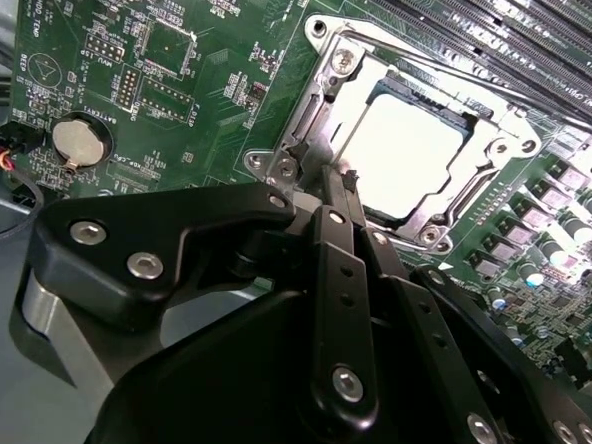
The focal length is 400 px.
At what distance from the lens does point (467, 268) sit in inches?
7.45

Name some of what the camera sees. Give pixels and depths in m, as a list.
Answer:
- small flat silver-grey square cpu [407,156]: 0.150 m
- thin silvery metal cpu cover [502,154]: 0.150 m
- green motherboard [131,87]: 0.149 m

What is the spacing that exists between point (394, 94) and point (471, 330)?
0.083 meters

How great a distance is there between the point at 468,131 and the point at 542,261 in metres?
0.083

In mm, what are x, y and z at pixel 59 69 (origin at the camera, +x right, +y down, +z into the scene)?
(-88, -57, 146)

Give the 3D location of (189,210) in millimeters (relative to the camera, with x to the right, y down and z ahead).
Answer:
(-24, -3, 90)

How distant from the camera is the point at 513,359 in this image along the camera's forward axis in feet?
0.306

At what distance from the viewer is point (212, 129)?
6.16 inches

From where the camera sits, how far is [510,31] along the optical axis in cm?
13.0

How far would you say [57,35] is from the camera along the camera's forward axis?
14.0 centimetres

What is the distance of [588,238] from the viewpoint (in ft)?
0.545

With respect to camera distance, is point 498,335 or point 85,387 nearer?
point 85,387

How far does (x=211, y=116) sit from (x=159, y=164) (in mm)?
32

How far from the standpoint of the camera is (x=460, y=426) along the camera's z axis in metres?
0.064

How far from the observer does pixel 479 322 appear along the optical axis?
4.11 inches

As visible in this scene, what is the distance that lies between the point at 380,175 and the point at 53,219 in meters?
0.116

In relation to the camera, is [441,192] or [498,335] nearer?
[498,335]

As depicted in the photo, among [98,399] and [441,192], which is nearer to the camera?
[98,399]
